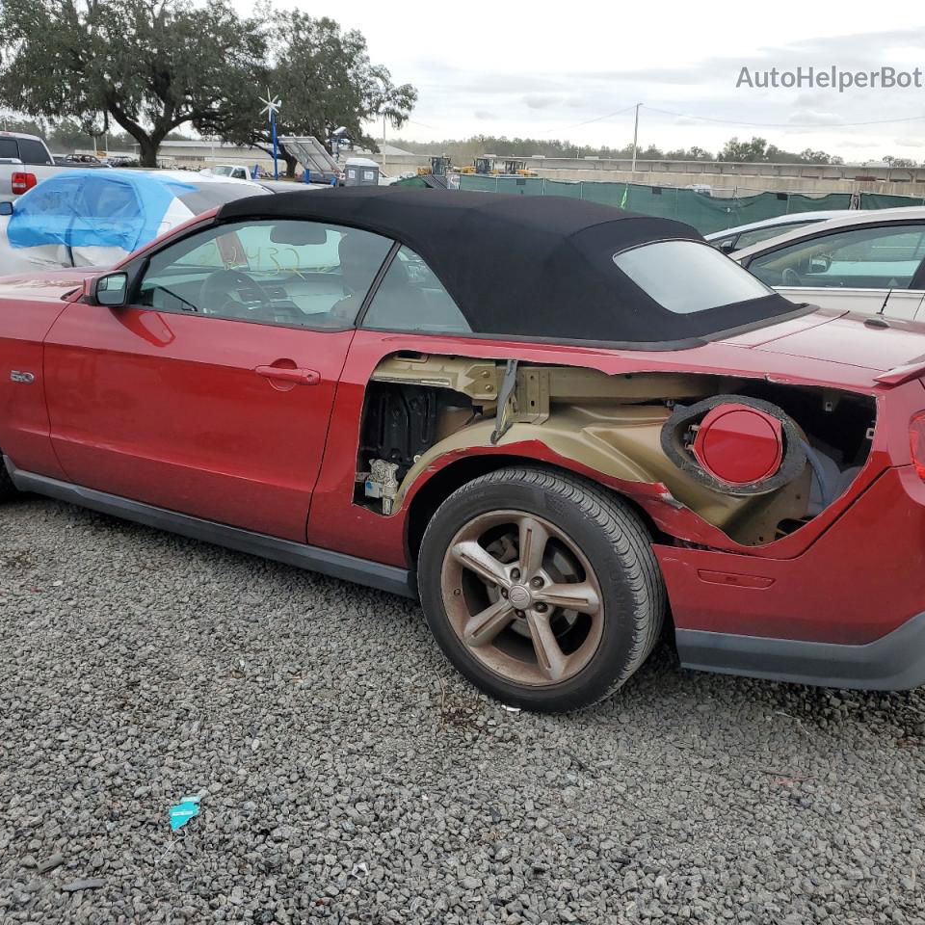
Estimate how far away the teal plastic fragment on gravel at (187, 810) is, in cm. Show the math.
Opposite edges: (169, 823), (202, 796)
Actual size ≈ 11.2 cm
Size in the image = sqrt((202 - 169)^2 + (823 - 796)^2) = 43 px
Focal length ≈ 940 px
Depth = focal length * actual size / size in the image = 940 * 11.2 / 43 = 244.8 cm
